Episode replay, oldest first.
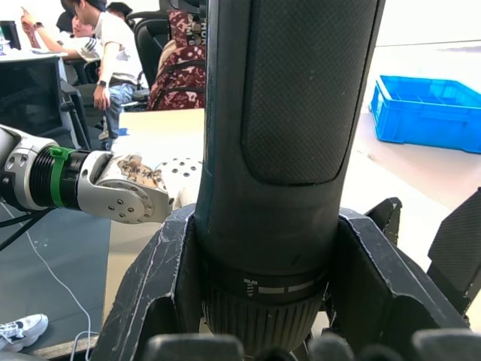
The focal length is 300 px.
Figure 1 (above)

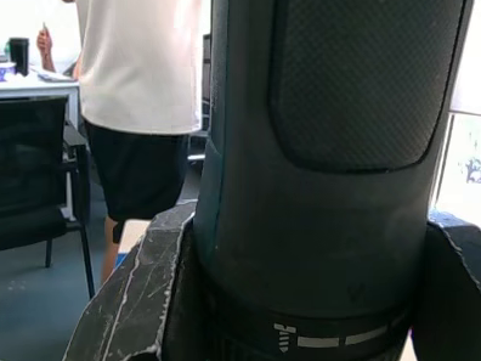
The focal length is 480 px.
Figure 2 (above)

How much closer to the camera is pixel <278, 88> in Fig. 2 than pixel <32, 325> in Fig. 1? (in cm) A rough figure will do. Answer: 79 centimeters.
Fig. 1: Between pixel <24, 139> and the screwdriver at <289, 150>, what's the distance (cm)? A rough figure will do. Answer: About 27 centimeters.
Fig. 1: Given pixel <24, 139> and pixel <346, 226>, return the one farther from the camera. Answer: Pixel <24, 139>.
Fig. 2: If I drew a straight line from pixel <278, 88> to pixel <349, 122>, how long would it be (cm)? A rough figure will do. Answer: About 1 centimeter.
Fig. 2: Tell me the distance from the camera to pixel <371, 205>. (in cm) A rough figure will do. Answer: About 7 centimeters.
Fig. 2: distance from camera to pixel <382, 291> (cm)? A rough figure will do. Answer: About 7 centimeters.
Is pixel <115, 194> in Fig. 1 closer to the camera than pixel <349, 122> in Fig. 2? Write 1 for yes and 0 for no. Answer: 0
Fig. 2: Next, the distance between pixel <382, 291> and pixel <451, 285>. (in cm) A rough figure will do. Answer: About 1 centimeter.
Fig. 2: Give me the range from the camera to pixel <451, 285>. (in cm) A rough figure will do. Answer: About 7 centimeters.
